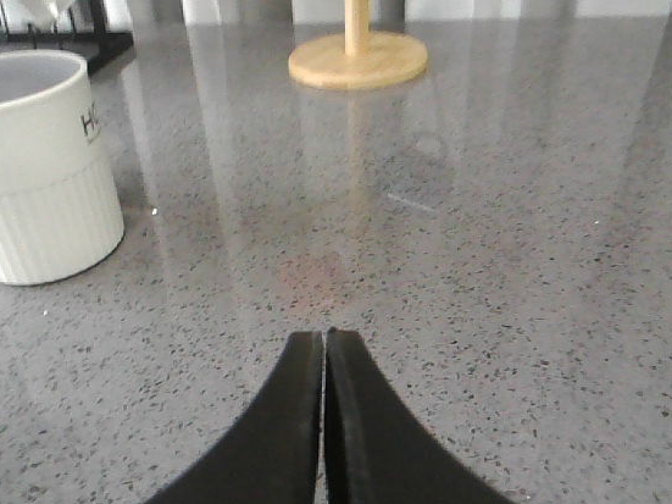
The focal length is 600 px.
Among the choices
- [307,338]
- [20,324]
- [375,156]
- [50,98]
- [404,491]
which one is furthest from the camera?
[375,156]

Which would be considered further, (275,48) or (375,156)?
(275,48)

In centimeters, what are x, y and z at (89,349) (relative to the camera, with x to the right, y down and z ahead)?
(-10.4, 4.1, 25.5)

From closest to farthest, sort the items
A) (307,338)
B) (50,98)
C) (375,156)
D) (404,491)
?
(404,491)
(307,338)
(50,98)
(375,156)

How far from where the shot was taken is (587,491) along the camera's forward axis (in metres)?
0.18

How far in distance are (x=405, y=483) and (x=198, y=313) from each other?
21.4 centimetres

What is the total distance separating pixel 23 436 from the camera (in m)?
0.22

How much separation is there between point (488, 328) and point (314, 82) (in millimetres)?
326

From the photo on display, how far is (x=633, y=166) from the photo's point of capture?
365mm

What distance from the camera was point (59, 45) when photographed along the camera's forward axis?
0.63 meters

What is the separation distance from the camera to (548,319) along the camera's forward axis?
250mm

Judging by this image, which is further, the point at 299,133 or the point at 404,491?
the point at 299,133

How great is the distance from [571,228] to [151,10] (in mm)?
602

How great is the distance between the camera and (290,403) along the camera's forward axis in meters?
0.09

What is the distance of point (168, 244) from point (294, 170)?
0.10 meters

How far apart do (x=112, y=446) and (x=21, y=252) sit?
112 mm

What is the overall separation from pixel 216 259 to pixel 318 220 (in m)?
0.06

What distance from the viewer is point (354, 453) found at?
74mm

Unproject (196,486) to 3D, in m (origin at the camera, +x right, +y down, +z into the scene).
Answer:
(-0.015, 0.026, 0.067)

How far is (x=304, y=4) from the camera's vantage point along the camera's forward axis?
663 mm

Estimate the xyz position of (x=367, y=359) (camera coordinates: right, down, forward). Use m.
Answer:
(0.005, 0.018, 0.101)

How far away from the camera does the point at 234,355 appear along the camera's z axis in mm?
241

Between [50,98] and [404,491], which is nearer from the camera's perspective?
[404,491]
